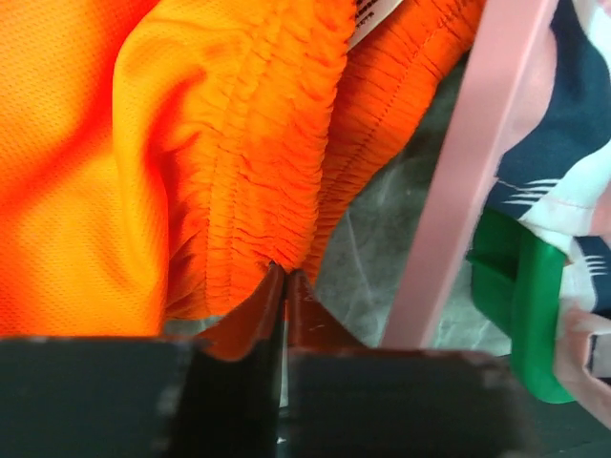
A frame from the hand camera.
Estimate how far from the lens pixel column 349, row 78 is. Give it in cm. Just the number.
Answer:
14.3
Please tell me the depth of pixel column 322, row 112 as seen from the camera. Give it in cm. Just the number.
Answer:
12.9
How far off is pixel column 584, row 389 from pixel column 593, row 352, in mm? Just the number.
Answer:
15
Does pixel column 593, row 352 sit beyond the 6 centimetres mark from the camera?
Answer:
yes
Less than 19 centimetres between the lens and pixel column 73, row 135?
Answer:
yes
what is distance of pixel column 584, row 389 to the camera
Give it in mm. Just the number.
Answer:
133
